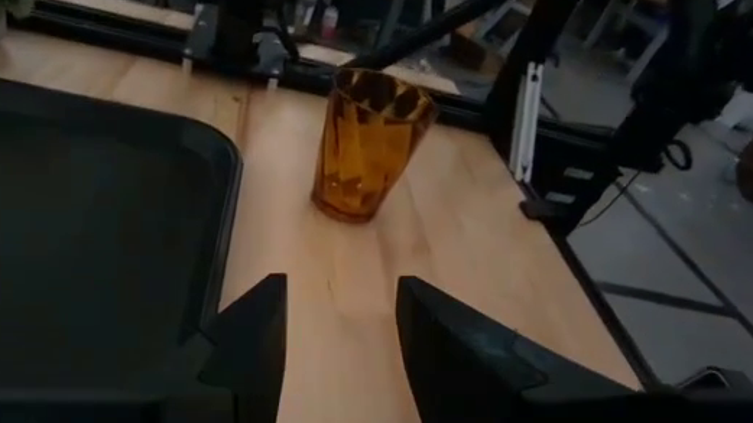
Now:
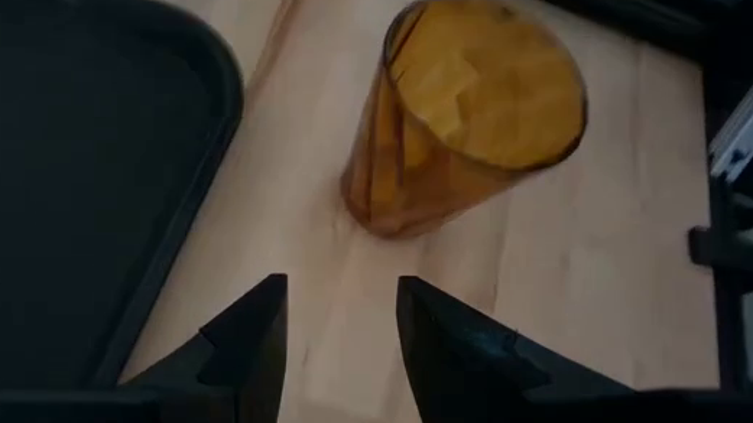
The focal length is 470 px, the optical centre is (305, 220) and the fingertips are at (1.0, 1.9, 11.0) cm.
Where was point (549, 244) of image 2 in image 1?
[447, 218]
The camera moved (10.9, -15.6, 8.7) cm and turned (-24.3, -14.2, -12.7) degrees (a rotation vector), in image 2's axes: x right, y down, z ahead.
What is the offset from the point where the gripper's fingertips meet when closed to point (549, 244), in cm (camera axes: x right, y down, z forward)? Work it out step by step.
Match in image 1: (447, 218)
Lens distortion: small
Without the rotation = (447, 218) rotated by (24.3, 14.2, 12.7) degrees = (630, 48)
Disparity in y = 48 − 244 = -196 px
Pixels from centre = 48 − 220 = -172 px
Depth = (focal length × move down − pixels from centre × move ahead) ÷ disparity = (470 × (-15.6) − (-172) × 8.7) ÷ (-196) = (-7332 − (-1496.4)) ÷ (-196) = -5835.6 ÷ (-196) = 29.8 cm
Right of the camera ≈ 15.7 cm
Down from the camera ≈ 1.6 cm
From the fingertips = (right, down, depth) − fingertips = (15.7, 1.6, 29.8) − (1.0, 1.9, 11.0) = (14.7, -0.3, 18.8) cm
Between the fingers? no
